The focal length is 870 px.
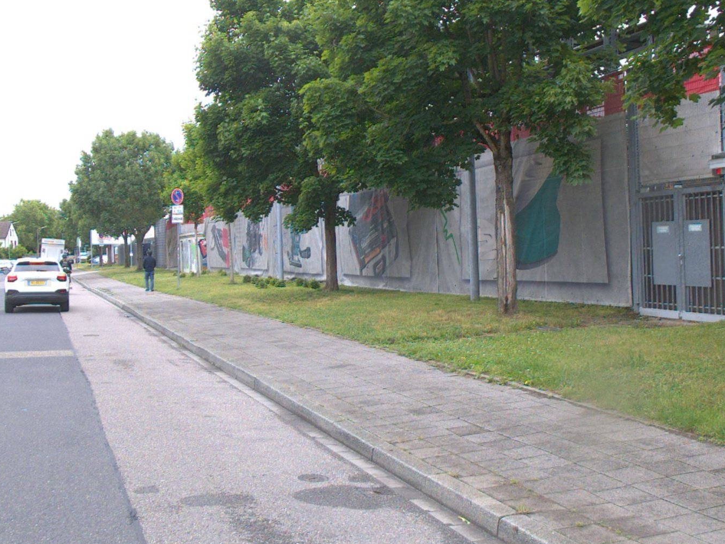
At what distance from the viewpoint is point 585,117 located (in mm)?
16506

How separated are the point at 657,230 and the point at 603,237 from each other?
155 cm

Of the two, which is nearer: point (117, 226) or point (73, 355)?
point (73, 355)

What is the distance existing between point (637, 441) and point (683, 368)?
2.61 meters

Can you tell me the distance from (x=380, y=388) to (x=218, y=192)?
15.7m

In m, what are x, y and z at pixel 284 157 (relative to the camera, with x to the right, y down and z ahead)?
(-2.21, -3.10, 24.61)

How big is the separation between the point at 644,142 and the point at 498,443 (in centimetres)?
974

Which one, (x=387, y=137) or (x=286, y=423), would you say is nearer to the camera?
(x=286, y=423)

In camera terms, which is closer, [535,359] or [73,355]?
[535,359]

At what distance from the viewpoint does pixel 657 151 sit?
579 inches

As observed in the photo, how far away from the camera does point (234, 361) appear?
12373mm

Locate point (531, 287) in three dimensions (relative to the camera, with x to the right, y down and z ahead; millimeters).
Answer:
(3634, 329, 18754)

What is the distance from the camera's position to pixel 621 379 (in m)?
8.67

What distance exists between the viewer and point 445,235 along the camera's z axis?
22.6 metres

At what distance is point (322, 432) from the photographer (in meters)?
8.06

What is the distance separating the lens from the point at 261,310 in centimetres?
2062

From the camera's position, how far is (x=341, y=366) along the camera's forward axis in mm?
11305

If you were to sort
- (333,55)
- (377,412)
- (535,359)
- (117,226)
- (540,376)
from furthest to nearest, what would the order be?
(117,226), (333,55), (535,359), (540,376), (377,412)

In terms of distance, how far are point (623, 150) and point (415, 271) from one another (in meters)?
9.62

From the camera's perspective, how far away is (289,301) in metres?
22.9

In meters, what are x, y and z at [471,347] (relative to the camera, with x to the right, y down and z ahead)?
(1.39, 0.92, 11.21)

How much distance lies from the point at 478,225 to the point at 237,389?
11.0 meters

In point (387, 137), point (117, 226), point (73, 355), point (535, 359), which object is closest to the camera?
point (535, 359)
